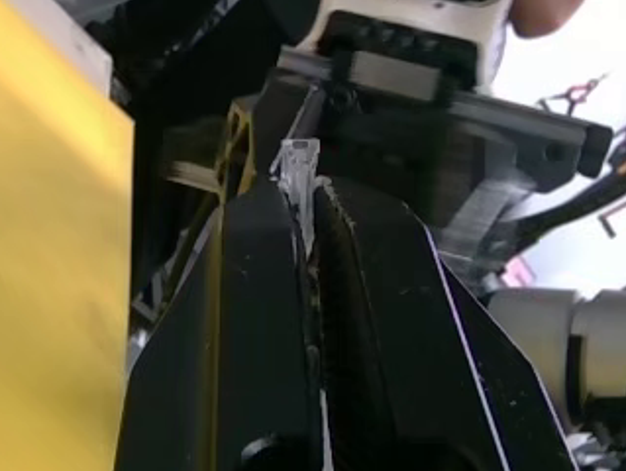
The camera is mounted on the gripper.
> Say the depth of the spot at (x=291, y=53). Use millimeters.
Roughly 196 mm.
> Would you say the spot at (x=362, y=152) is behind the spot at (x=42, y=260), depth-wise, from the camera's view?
No.
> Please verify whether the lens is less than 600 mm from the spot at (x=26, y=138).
Yes.
